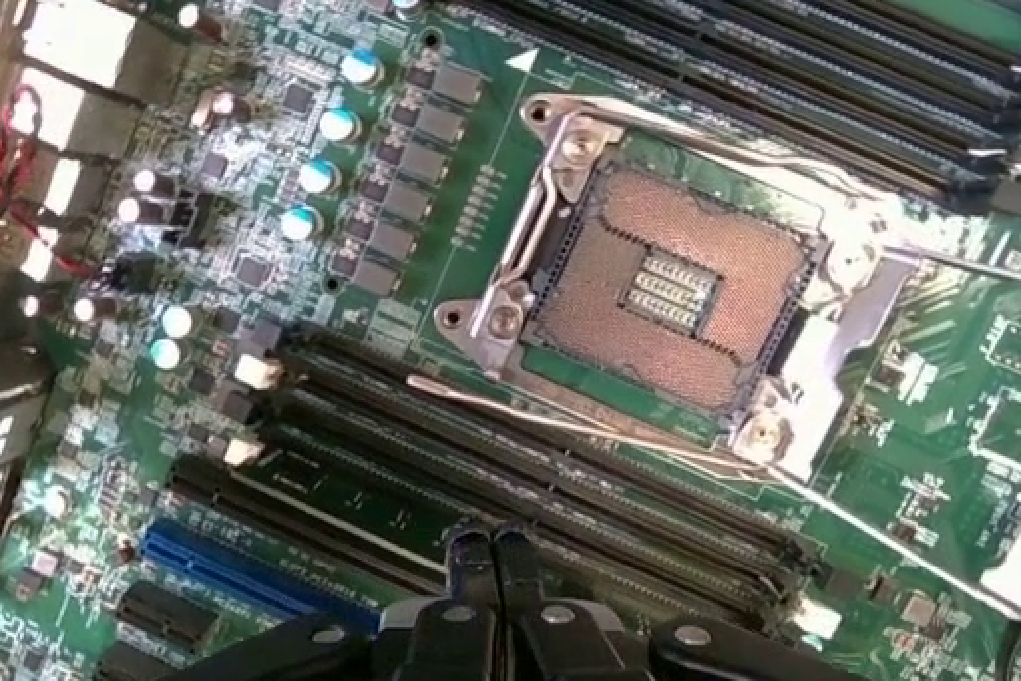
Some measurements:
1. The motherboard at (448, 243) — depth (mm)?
200mm.
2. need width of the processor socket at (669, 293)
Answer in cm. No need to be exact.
6cm.
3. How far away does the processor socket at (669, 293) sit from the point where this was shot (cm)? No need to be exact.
19cm.
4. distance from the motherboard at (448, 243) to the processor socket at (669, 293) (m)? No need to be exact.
0.06m.
